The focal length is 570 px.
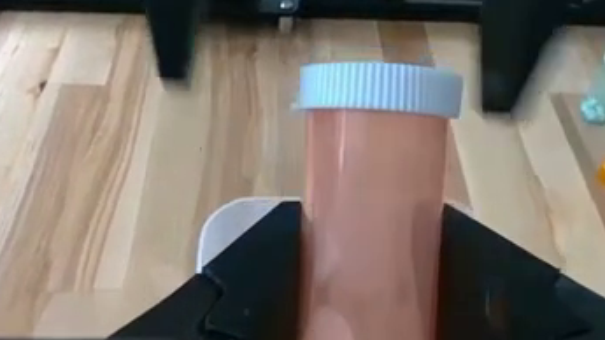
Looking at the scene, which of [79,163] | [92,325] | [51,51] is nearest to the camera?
[92,325]

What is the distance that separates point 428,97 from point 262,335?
0.043m

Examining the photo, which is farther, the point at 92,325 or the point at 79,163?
the point at 79,163

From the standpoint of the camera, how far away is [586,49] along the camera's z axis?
1.596ft

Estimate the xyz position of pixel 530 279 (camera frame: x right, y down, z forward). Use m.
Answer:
(0.029, 0.014, 0.072)

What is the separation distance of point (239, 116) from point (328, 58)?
0.320 ft

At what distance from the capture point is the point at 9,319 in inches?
12.77

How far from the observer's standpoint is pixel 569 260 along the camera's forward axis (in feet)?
1.181

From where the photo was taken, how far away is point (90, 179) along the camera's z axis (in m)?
0.384

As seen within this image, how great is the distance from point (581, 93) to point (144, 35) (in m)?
0.365

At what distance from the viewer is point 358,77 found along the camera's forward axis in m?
0.085

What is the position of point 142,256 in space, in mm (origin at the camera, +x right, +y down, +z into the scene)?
(-97, 52, 352)

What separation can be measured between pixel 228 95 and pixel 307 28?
0.104 metres

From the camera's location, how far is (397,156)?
8.6 cm

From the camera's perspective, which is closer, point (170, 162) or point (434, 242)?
point (434, 242)

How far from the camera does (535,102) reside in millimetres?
444

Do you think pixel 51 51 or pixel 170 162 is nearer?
pixel 170 162

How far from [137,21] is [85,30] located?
0.044 meters

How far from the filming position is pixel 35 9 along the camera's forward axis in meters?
0.488

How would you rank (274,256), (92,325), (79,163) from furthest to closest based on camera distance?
(79,163) → (92,325) → (274,256)

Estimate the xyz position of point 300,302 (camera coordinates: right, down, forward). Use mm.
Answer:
(0, 21, 93)

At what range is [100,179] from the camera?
1.260ft

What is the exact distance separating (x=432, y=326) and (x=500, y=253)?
0.020 m
